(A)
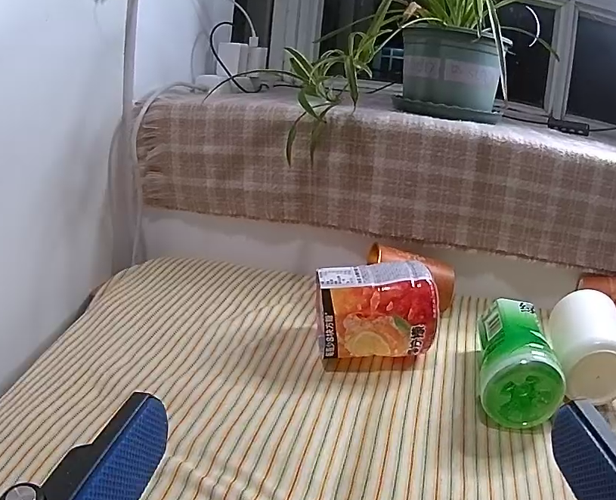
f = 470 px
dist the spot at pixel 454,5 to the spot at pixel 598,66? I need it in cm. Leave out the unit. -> 80.9
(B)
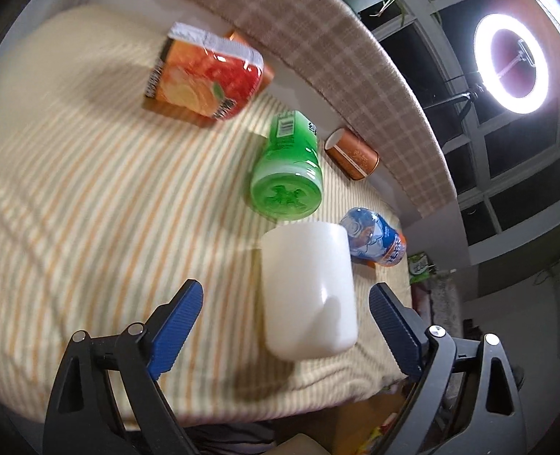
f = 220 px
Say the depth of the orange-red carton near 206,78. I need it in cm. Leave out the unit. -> 14.7
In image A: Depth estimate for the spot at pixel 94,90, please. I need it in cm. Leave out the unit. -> 47.4
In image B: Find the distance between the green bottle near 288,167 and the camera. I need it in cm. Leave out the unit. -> 17.7
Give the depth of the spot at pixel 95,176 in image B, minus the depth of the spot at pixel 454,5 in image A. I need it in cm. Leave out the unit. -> -38.4
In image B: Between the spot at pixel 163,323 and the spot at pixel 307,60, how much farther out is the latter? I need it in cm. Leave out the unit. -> 18.6
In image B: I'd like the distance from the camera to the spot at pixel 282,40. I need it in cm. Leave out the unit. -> 23.2
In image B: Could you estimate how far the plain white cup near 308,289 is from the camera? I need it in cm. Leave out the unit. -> 14.0
